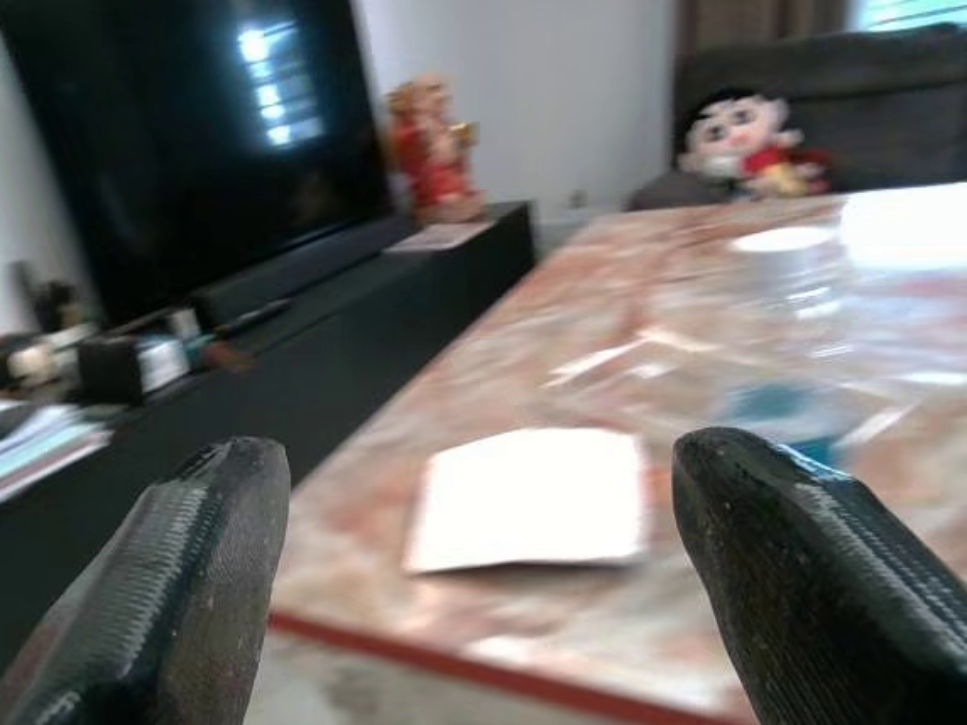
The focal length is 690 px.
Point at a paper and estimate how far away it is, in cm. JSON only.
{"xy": [536, 494], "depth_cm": 35.1}
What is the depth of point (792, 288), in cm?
25.3
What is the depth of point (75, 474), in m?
0.980
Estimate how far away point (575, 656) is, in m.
0.273
